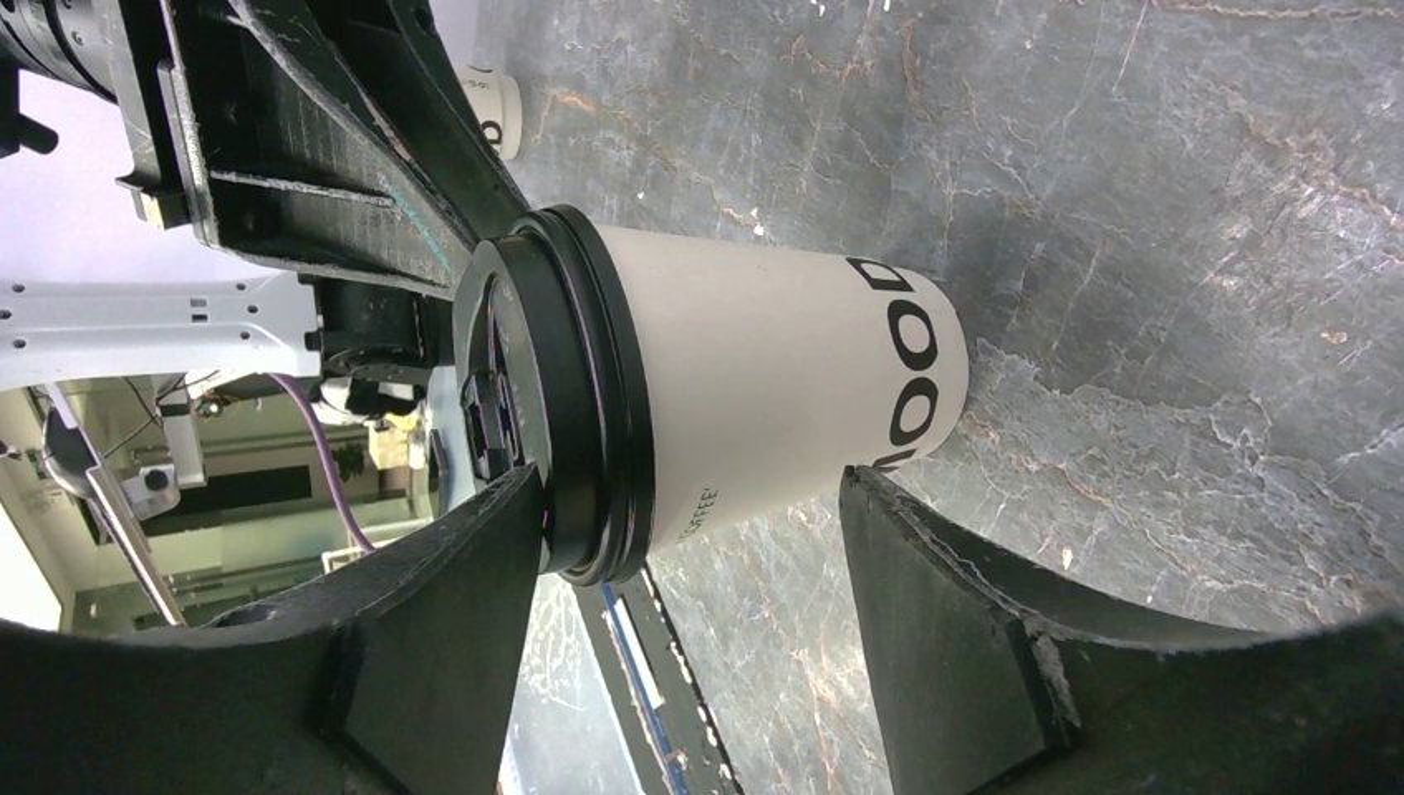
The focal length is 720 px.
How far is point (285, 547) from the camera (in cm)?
527.1
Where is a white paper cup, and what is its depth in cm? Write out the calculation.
Position in the image: (489, 90)
Edges: (482, 70), (519, 147)
Size in pixels = √((519 − 482)² + (147 − 70)²) = 85 px
True size ≈ 5.9 cm
Distance = focal length × true size / size in pixels = 720 × 5.9 / 85 = 50.0 cm
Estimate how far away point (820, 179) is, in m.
0.25
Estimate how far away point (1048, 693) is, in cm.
6.2
